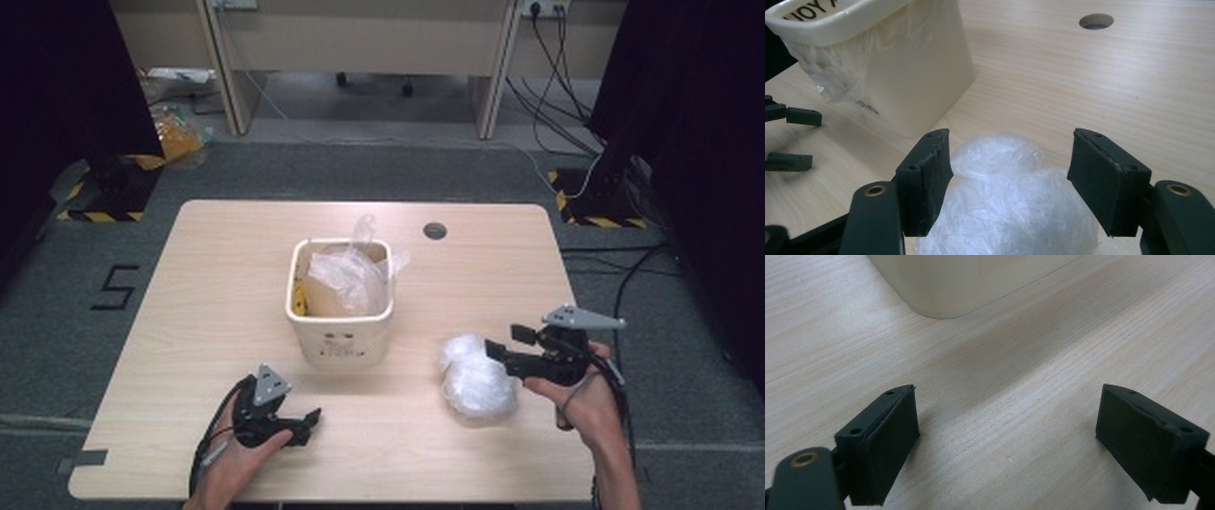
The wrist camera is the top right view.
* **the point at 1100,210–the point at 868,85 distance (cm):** 21
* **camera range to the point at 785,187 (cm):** 28
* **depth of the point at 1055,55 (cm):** 33
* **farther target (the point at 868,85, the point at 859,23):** point at 868,85
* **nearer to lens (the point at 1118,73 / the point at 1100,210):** point at 1100,210
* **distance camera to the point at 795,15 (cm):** 26
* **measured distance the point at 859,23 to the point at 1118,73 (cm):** 28
